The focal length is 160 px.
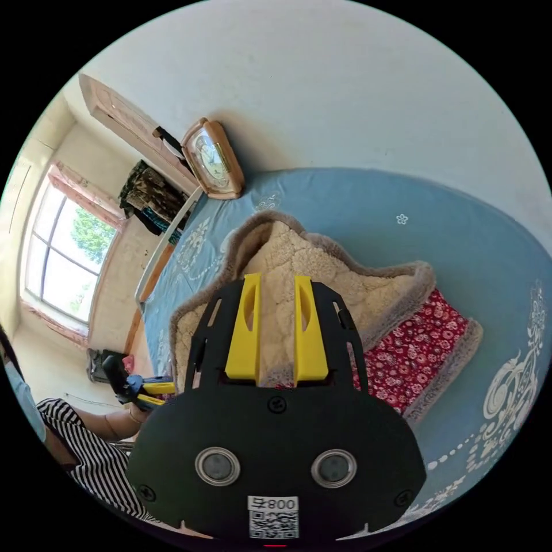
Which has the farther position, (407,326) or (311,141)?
(311,141)

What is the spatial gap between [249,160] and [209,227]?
0.285m

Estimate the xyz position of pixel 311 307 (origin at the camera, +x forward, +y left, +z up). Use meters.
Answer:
(0.089, -0.019, -0.015)

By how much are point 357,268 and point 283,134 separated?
1.212ft

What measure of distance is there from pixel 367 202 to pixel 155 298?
0.885m

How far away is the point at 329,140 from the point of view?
258 mm

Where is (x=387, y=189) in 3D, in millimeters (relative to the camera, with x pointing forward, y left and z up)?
(235, -207, 170)

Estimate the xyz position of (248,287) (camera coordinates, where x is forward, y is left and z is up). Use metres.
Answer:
(0.101, 0.019, -0.005)

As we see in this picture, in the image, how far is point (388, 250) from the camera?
0.683 feet

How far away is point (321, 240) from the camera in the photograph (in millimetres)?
188

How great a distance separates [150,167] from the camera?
104.0 cm

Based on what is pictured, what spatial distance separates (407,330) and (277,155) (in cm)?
50.1

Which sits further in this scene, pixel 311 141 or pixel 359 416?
pixel 311 141

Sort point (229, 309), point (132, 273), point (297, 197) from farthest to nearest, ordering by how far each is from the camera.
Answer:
point (132, 273) > point (297, 197) > point (229, 309)

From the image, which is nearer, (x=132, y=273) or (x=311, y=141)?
(x=311, y=141)

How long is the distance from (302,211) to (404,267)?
0.234m

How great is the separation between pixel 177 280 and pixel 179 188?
3.936 feet

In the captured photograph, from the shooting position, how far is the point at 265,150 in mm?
383

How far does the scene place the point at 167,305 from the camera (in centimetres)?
55.5

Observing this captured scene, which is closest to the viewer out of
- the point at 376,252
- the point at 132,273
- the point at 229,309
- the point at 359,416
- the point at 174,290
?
the point at 359,416

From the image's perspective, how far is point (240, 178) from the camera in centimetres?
46.0

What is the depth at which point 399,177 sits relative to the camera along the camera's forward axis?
22.6 cm

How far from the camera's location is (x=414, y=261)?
0.181 metres
